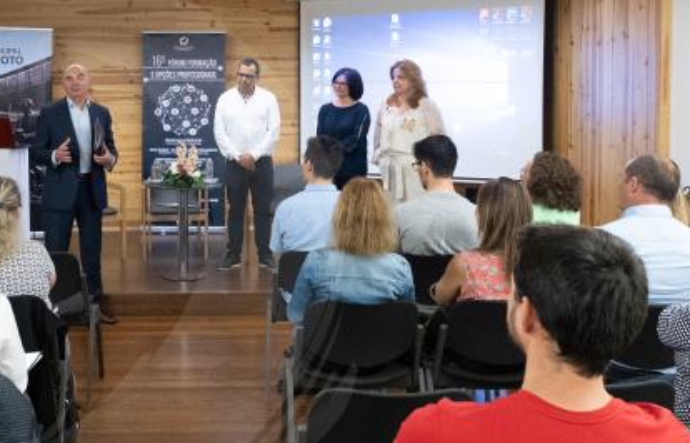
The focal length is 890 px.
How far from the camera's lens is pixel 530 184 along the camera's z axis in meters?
4.00

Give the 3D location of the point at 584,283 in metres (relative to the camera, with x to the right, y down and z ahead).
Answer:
(0.36, 0.09, 1.44)

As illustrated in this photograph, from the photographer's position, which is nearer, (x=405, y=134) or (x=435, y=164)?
(x=435, y=164)

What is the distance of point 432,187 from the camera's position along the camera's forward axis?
4.22m

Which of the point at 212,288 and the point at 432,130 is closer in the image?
the point at 212,288

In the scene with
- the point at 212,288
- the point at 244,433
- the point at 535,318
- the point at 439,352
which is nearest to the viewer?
the point at 535,318

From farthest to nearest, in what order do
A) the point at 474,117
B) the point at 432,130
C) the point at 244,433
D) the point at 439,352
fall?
the point at 474,117 → the point at 432,130 → the point at 244,433 → the point at 439,352

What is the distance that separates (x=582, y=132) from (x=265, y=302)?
12.8 ft

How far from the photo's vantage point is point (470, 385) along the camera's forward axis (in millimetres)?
3395

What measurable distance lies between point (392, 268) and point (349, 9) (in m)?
6.58

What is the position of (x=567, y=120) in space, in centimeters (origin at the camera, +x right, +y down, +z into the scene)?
(211, -98, 890)

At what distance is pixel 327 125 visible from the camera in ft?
23.9

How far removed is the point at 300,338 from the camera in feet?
11.1

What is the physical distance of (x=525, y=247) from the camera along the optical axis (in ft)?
4.94

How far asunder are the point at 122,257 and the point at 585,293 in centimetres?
652

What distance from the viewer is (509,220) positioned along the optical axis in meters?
3.23

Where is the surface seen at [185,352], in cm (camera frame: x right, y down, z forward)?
(-95, 78, 527)

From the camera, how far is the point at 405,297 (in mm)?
3519

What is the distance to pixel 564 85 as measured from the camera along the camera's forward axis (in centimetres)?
898

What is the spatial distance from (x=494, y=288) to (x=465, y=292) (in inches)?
3.9

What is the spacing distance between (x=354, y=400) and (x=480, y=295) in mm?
1094

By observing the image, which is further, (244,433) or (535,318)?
(244,433)

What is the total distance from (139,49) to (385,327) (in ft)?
23.5
